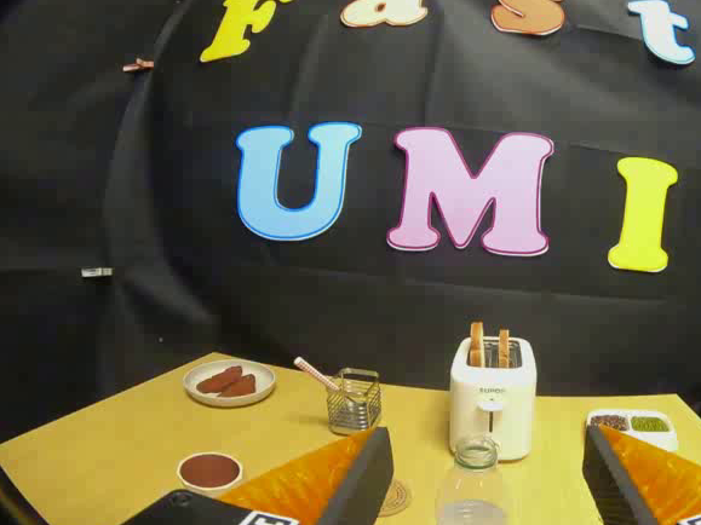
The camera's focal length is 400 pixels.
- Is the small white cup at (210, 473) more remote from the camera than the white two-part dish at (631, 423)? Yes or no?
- No.
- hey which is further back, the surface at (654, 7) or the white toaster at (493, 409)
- The surface at (654, 7).
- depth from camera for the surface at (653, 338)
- Approx. 69.3 centimeters.
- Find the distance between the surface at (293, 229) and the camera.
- Approx. 95.0 centimeters.
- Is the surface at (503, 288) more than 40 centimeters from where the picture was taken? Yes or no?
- Yes.
